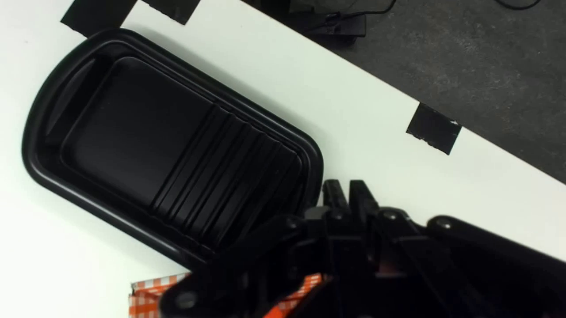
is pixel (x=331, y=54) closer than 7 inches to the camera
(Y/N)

N

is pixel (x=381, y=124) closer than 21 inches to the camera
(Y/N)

Y

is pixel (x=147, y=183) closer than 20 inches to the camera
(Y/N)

Y

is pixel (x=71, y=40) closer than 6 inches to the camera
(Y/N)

N

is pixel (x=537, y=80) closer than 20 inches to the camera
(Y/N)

N

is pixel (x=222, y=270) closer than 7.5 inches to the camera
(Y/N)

Y

